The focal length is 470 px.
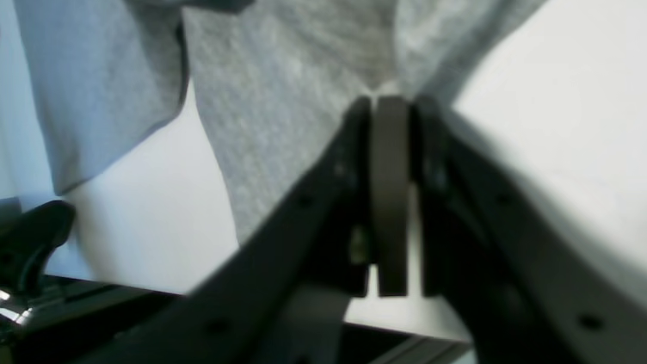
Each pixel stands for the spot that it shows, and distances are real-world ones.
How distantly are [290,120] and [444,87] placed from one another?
6.8cm

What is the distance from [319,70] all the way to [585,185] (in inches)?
3.23

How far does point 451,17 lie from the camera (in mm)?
94

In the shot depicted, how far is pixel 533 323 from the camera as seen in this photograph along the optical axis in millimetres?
60

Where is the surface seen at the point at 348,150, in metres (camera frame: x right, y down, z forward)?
(0.005, -0.006, 0.095)

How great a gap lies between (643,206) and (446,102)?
0.142ft

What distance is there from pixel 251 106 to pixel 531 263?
13.1cm

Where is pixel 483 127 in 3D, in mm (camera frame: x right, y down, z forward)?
(33, -11, 92)

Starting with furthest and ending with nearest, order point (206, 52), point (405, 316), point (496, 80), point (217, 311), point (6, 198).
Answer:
point (6, 198)
point (206, 52)
point (405, 316)
point (496, 80)
point (217, 311)

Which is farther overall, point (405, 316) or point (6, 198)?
point (6, 198)

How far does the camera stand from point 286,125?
0.160 metres

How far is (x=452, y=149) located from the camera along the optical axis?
0.300 ft

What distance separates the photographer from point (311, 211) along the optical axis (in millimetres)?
83

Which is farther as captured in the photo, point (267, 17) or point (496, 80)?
point (267, 17)

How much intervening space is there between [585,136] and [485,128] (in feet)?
0.065

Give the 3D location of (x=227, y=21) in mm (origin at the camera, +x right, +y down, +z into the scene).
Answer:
(-33, -57, 173)

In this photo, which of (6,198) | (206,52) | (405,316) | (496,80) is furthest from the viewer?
(6,198)

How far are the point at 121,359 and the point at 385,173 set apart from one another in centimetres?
5.2

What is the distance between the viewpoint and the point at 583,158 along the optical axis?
8.0cm

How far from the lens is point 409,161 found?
9.5 centimetres

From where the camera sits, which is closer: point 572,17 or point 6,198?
point 572,17

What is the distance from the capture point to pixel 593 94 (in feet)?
0.249

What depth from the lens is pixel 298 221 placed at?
81mm
